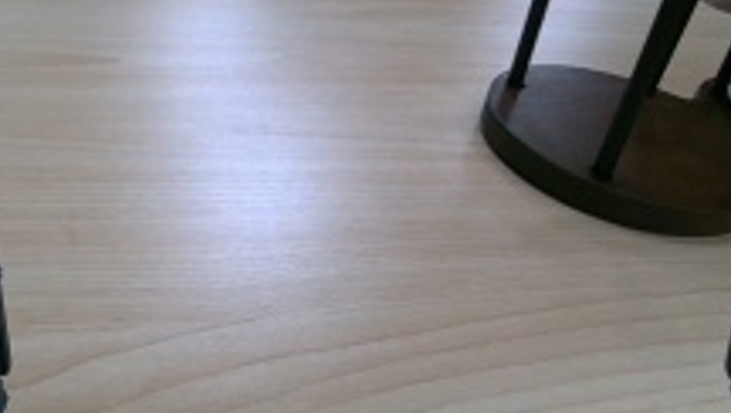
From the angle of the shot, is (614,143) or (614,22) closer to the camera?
(614,143)

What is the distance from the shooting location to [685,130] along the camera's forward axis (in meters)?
0.301

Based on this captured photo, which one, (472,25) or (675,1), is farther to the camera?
(472,25)

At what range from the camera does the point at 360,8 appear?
0.384 meters

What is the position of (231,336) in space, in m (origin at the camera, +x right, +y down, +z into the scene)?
(-0.033, 0.032, 0.175)

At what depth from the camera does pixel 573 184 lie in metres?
0.256

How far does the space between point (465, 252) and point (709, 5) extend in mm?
388

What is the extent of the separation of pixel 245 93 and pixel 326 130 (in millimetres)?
38

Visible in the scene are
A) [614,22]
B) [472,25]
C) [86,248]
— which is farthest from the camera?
[614,22]

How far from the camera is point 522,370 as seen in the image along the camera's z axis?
18.8 cm

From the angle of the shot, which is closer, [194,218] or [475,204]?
[194,218]

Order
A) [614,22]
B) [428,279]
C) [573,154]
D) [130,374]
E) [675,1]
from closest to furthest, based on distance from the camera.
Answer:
[130,374]
[428,279]
[675,1]
[573,154]
[614,22]

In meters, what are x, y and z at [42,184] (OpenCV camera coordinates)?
(-0.096, -0.007, 0.209)

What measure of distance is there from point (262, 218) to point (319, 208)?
20mm

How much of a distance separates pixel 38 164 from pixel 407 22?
0.725 ft

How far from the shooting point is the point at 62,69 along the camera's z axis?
10.53 inches

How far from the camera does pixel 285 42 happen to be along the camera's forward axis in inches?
12.99

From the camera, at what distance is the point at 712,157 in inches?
11.25

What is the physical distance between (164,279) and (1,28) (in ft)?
0.539

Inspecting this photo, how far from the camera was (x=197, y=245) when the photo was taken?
20.1 cm

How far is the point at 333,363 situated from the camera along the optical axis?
176 millimetres

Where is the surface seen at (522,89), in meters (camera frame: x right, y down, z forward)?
(0.062, -0.047, 0.304)

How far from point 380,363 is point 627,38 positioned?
0.312 meters
